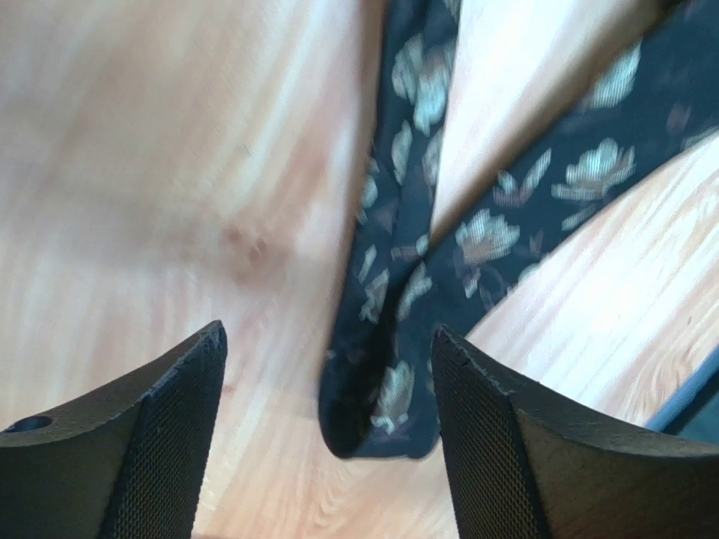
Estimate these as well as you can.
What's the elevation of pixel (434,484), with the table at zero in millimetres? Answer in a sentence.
Measured up from the table, pixel (434,484) is at 0 millimetres.
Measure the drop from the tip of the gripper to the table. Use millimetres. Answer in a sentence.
The fingertips are 61 millimetres off the table.
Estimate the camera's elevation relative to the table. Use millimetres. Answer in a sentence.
The camera is 181 millimetres above the table.
